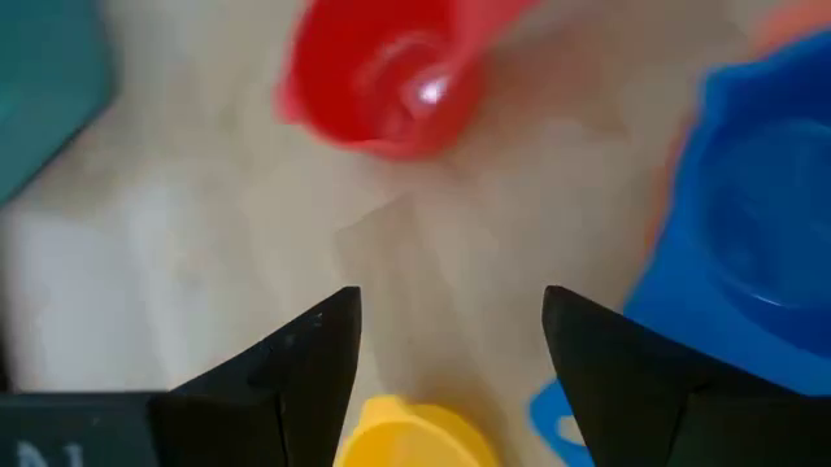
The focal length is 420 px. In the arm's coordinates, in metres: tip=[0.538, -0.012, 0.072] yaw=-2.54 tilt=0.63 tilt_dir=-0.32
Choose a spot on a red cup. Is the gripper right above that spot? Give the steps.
Red cup: at (379, 86)
Spot straight below the gripper: (510, 305)
Error right in the picture ≈ -0.050 m
Error up in the picture ≈ 0.096 m
Picture right, in the arm's axes = (cos(yaw), sin(yaw)) = (cos(-2.54), sin(-2.54)) = (-0.824, -0.566)
Picture up, in the arm's axes = (-sin(yaw), cos(yaw)) = (0.566, -0.824)
Move = error right * picture right + error up * picture up = -0.050 * (-0.824, -0.566) + 0.096 * (0.566, -0.824) = (0.096, -0.051) m
Goal = tip + move = (0.538, -0.012) + (0.096, -0.051) = (0.634, -0.063) m
Length of the move = sqrt(0.096^2 + (-0.051)^2) = 0.109 m
Lined up (within 0.02 m)? 0.109 >= 0.02, so no
